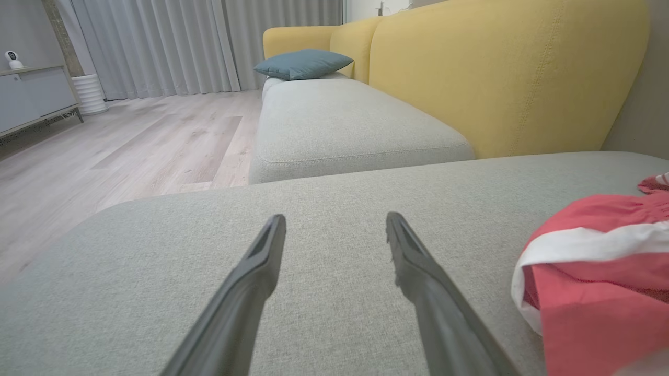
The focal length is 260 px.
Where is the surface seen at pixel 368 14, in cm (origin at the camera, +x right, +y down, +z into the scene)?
(29.7, -163.9, 221.8)

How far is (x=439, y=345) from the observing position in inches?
2.42

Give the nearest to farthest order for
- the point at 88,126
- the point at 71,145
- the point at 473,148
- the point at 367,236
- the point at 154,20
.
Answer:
the point at 367,236 → the point at 473,148 → the point at 71,145 → the point at 88,126 → the point at 154,20

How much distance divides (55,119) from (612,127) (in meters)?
3.64

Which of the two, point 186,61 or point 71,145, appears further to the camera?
point 186,61

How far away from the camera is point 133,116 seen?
7.651 ft

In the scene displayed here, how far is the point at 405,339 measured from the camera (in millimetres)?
175

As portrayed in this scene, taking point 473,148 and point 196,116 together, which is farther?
point 196,116

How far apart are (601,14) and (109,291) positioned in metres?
0.88

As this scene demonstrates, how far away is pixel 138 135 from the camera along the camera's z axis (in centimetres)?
183.2

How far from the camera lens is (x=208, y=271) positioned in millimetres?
233

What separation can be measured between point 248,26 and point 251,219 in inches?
140.29

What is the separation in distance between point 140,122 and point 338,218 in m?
2.57

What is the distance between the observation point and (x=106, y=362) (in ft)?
0.55

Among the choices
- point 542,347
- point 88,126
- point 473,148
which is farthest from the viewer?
point 88,126

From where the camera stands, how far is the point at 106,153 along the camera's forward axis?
1535 mm

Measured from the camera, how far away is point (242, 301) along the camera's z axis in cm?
6.7

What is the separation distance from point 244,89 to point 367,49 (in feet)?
7.90

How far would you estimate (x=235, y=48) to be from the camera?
10.189ft

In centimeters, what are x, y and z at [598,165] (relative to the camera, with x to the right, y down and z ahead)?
(44.4, -5.7, 40.9)

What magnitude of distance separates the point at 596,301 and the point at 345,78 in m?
1.67

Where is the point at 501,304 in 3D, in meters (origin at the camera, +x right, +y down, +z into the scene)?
(0.129, 0.081, 0.193)
